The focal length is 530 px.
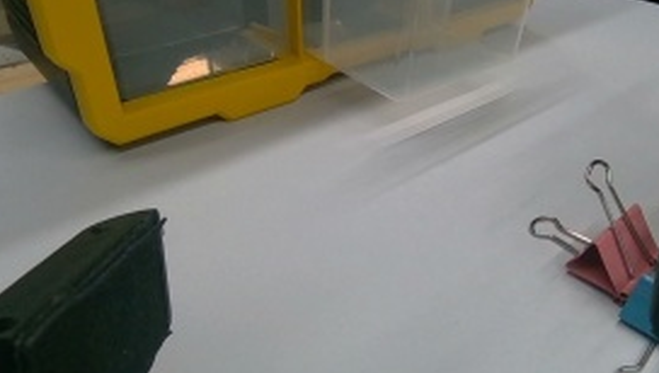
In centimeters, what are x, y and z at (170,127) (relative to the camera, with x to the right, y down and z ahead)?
(-8.9, -3.3, 30.0)

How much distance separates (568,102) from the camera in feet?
1.167

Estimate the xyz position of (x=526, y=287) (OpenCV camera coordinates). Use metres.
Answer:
(0.083, 0.042, 0.217)

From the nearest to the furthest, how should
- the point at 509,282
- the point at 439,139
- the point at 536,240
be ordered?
the point at 509,282 → the point at 536,240 → the point at 439,139

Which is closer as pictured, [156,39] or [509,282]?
[509,282]

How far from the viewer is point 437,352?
0.190 metres

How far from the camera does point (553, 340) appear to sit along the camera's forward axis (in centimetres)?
19.4

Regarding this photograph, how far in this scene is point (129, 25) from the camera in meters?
0.278

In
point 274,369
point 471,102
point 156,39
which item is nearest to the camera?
point 274,369

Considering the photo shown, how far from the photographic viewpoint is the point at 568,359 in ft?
0.614

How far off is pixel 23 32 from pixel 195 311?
22.9cm

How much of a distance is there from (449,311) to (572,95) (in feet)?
0.760

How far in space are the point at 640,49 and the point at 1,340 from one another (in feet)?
1.648

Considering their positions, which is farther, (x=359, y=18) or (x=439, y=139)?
(x=439, y=139)

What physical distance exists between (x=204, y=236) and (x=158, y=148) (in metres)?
0.085

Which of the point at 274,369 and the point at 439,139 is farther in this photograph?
the point at 439,139

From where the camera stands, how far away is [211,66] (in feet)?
1.036

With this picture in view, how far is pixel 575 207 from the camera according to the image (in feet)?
0.857

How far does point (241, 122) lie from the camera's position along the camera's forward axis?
327 mm

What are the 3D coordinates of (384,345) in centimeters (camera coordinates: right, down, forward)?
(2.0, 5.9, 19.3)

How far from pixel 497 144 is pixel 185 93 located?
18.4cm

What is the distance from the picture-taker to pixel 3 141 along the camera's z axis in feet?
1.007

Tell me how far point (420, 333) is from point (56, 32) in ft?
0.676
